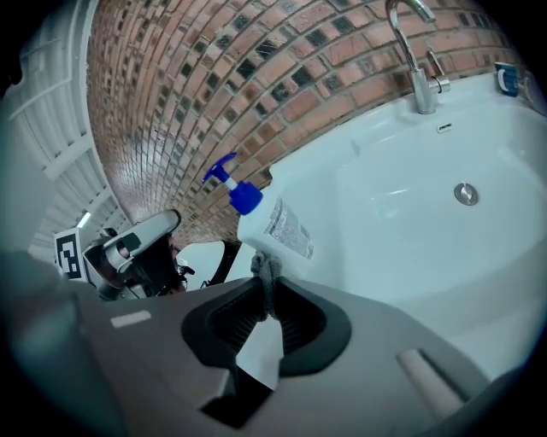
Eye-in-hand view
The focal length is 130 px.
how far away is the spot at pixel (221, 152) from the camera in this shot
(a) 48 cm
(b) 223 cm
(c) 103 cm
a
I'd like the distance from the camera to the spot at pixel (212, 242).
(a) 335 cm
(b) 206 cm
(c) 127 cm
(d) 543 cm
c
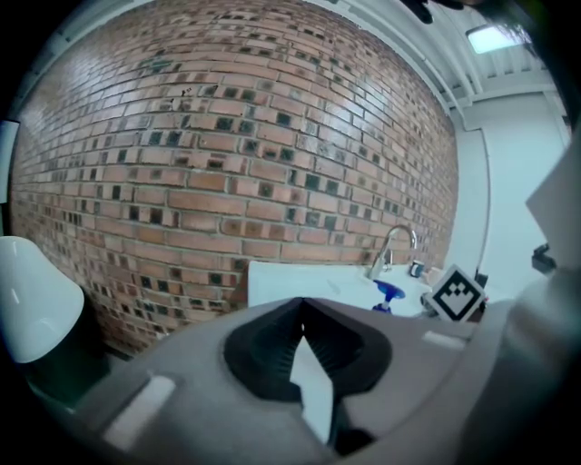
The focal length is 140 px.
how far away is the spot at pixel (396, 236) from the camera in this shot
(a) 62 cm
(b) 106 cm
(c) 36 cm
a
I'd like the distance from the camera to the spot at pixel (242, 225).
(a) 66 cm
(b) 40 cm
(c) 185 cm
(d) 111 cm
b
